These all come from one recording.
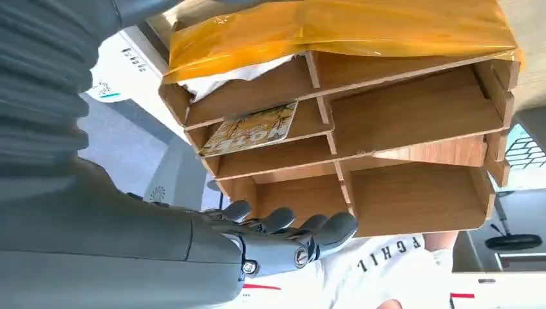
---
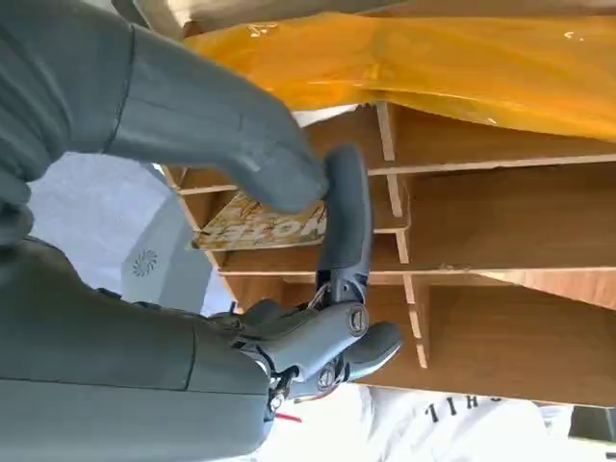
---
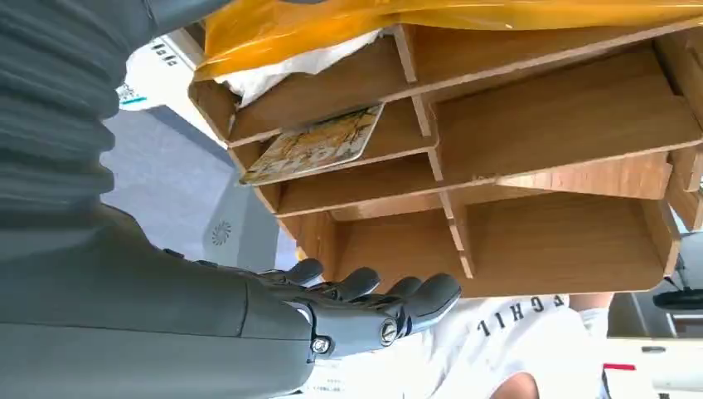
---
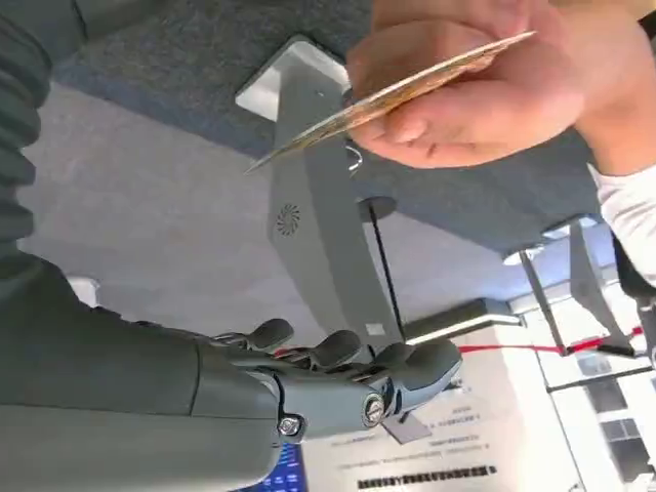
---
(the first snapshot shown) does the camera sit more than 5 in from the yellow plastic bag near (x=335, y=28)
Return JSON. {"value": true}
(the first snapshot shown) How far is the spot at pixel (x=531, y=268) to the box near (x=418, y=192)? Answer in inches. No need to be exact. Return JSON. {"value_in": 101}
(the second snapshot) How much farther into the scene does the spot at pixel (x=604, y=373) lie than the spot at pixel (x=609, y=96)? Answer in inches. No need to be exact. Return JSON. {"value_in": 3}
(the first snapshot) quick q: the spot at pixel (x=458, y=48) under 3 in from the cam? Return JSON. {"value": false}
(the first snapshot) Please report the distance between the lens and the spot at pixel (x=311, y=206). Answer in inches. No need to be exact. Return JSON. {"value_in": 10}
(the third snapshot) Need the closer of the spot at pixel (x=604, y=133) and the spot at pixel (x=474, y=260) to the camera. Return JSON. {"value": "spot at pixel (x=604, y=133)"}
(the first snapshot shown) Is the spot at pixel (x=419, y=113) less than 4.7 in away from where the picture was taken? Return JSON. {"value": false}
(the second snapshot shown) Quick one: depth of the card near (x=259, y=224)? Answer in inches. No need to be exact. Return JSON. {"value_in": 6}
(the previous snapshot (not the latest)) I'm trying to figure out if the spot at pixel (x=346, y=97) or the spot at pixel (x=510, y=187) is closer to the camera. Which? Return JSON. {"value": "spot at pixel (x=346, y=97)"}
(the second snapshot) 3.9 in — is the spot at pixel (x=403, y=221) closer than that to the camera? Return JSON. {"value": false}
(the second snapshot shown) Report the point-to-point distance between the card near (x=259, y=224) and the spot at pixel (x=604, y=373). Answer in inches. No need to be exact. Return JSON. {"value_in": 7}
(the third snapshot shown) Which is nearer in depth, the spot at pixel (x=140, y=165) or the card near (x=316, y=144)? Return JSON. {"value": "card near (x=316, y=144)"}
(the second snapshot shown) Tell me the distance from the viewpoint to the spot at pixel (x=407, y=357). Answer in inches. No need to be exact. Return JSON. {"value_in": 9}
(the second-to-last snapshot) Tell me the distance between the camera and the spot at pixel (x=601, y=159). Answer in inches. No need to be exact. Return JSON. {"value_in": 6}
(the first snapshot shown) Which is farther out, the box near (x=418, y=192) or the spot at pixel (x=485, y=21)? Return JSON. {"value": "box near (x=418, y=192)"}
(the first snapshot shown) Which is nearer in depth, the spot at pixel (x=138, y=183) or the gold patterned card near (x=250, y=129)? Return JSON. {"value": "gold patterned card near (x=250, y=129)"}
